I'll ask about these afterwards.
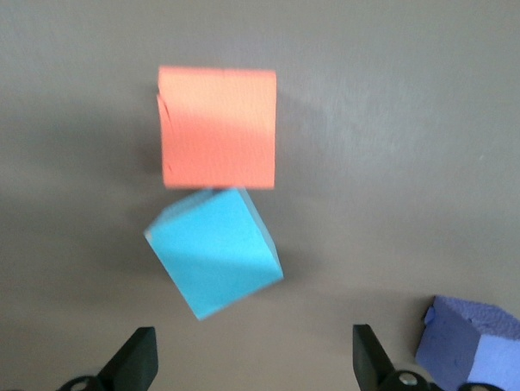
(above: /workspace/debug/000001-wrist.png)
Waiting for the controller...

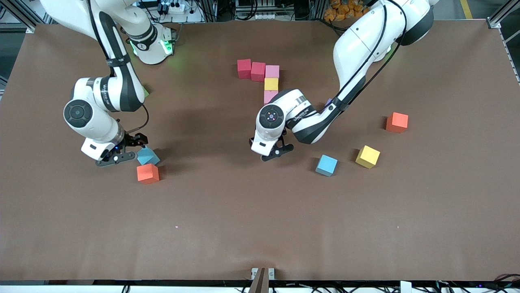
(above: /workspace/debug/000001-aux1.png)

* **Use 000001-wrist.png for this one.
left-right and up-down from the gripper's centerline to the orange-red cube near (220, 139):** left 19 millimetres, then up 94 millimetres
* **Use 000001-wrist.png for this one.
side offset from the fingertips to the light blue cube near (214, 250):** left 25 millimetres
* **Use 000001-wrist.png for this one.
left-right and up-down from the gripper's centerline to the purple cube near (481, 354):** right 148 millimetres, then down 44 millimetres
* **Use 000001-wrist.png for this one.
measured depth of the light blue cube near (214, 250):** 191 millimetres
